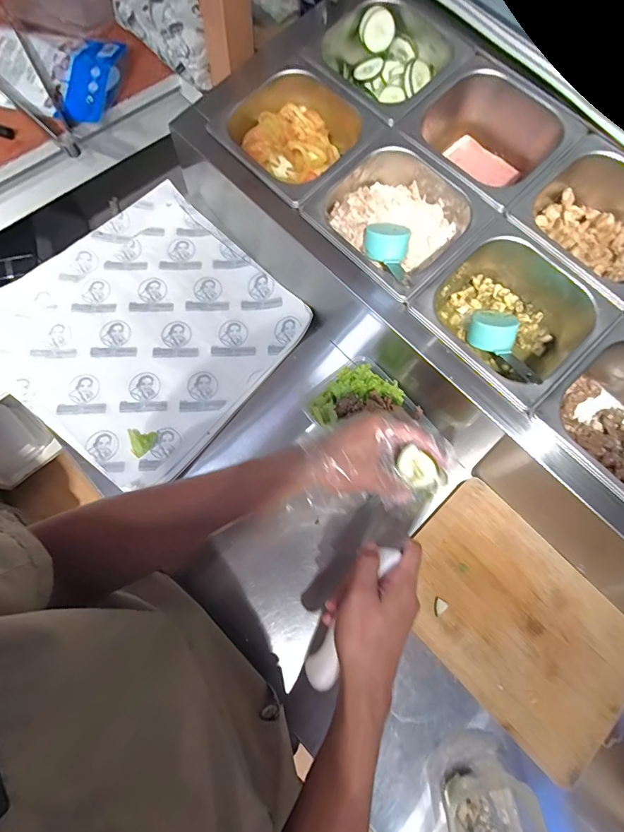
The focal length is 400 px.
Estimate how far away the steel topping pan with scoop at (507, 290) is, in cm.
47.0
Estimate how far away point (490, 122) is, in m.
0.473
